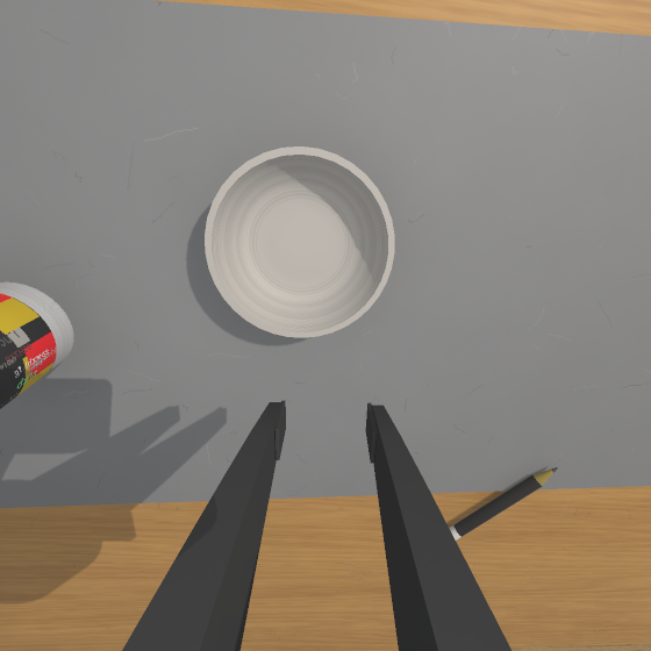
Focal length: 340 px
camera-nearest of the surface at 231,237 and the pen at 500,503: The surface at 231,237
closest between the surface at 292,522 and the surface at 546,396: The surface at 546,396
the surface at 535,438 compared to the surface at 455,159, nearer: The surface at 455,159
camera depth of the bowl at 299,242: 6.9 in
